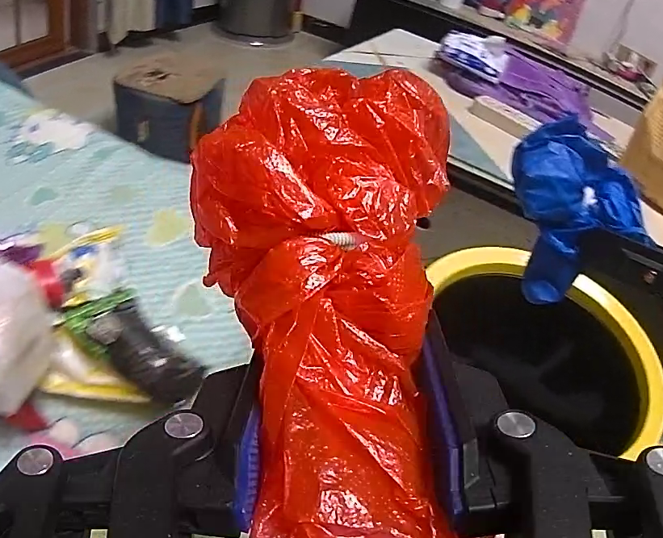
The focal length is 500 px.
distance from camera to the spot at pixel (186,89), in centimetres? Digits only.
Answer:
124.4
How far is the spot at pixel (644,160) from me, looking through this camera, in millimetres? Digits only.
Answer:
823
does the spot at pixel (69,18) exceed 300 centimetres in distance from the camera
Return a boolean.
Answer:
False
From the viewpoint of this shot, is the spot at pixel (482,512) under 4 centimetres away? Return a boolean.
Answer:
False
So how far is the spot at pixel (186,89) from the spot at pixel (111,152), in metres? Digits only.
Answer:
0.951
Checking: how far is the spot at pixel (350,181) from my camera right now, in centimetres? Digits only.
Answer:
10.5
